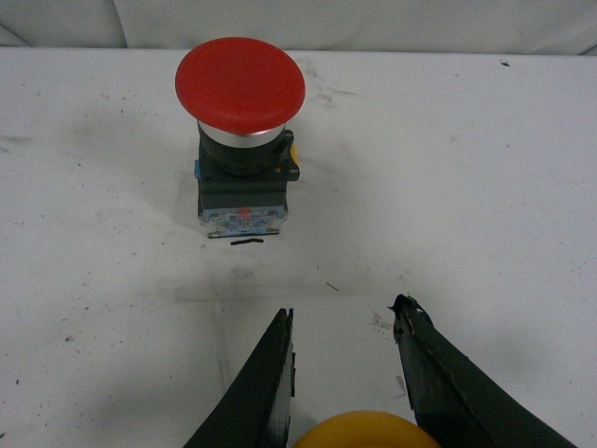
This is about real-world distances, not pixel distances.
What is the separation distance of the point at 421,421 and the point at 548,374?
0.357ft

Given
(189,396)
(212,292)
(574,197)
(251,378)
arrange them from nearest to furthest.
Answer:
(251,378) < (189,396) < (212,292) < (574,197)

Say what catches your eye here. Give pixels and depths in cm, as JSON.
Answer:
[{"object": "red-capped button", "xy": [240, 86], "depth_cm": 11.1}, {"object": "yellow button", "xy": [366, 432], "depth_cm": 7.0}, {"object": "worktop", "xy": [487, 177], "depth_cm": 20.8}]

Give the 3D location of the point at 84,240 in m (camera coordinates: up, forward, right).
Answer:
(-0.007, 0.158, -0.091)

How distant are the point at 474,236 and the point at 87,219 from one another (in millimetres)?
182

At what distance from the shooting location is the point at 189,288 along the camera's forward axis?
0.507 ft

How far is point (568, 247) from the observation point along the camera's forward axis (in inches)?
7.57

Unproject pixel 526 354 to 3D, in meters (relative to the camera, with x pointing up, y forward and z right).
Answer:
(-0.056, 0.160, 0.099)

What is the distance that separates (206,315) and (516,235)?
6.18 inches

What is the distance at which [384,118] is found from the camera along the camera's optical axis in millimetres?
219

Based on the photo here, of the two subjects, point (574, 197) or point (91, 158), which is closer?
point (91, 158)

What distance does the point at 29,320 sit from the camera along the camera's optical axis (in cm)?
14.0

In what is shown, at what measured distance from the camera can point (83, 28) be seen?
0.657ft

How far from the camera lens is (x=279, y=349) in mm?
82

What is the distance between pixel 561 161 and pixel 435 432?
211 millimetres

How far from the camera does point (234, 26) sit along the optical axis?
0.21 metres

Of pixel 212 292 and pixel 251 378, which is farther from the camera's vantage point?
pixel 212 292

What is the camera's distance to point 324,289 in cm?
16.2
